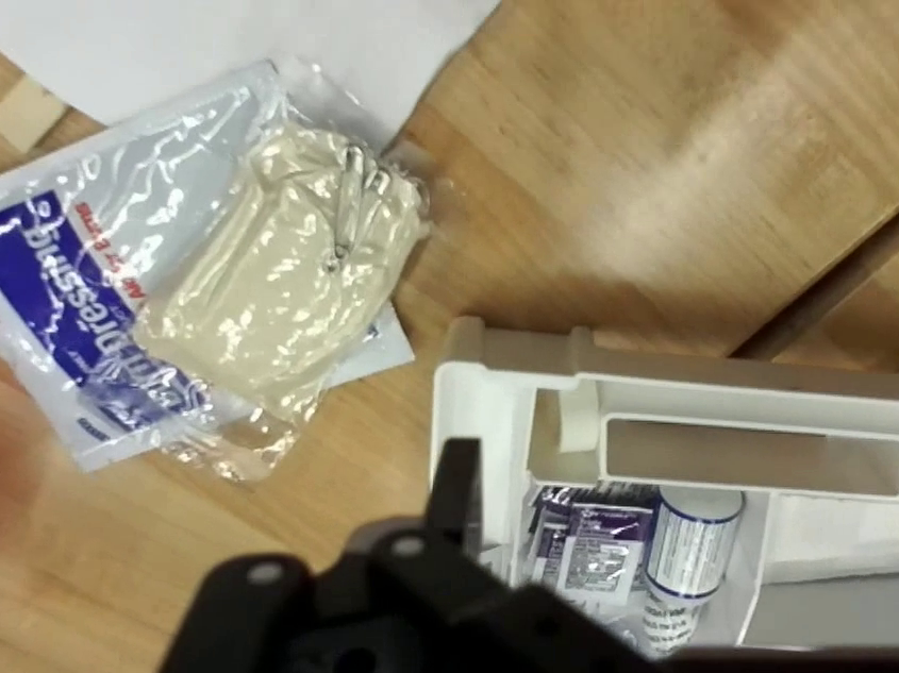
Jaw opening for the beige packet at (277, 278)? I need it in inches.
2.2 inches

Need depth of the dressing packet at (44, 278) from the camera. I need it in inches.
10.1 inches

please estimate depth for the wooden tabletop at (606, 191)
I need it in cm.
25.8 centimeters

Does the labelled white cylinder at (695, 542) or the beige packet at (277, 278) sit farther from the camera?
the labelled white cylinder

